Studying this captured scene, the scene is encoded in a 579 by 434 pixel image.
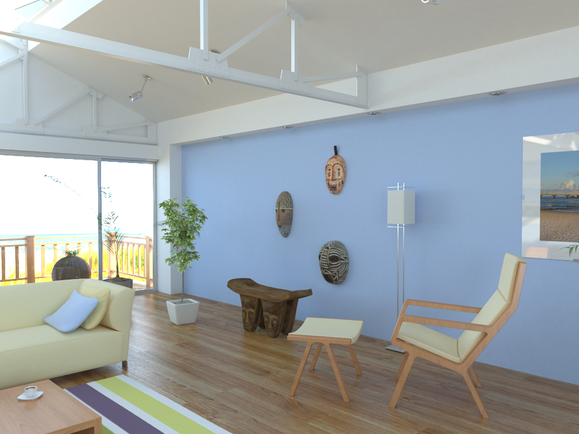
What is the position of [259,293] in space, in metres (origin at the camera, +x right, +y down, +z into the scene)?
(-0.30, 0.77, 5.14)

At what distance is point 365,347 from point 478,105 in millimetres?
2355

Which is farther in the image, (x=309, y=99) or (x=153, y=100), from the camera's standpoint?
(x=153, y=100)

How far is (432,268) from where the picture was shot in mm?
4578

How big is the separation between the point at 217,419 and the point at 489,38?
131 inches

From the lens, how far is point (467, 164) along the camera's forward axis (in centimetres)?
432

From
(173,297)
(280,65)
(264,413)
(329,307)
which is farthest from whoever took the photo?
(173,297)

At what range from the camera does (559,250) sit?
3.79m

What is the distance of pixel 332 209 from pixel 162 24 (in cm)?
251

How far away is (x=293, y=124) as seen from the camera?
5568 millimetres

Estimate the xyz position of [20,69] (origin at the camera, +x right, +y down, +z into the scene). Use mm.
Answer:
(-3376, -1852, 6405)

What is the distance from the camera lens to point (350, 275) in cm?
526

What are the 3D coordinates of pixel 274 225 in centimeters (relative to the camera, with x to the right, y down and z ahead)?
(-18, 11, 610)

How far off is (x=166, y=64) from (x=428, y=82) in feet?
7.32

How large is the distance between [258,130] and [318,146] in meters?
0.85

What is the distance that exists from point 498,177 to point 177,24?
10.6ft

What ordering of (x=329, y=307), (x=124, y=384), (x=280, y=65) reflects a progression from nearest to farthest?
(x=124, y=384)
(x=280, y=65)
(x=329, y=307)

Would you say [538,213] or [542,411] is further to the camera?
[538,213]

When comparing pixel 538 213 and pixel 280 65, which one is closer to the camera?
pixel 538 213

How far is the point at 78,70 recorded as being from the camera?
21.5ft

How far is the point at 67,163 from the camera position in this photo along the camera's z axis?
22.3ft

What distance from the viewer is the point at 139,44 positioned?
544 cm

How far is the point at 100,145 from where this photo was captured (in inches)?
277
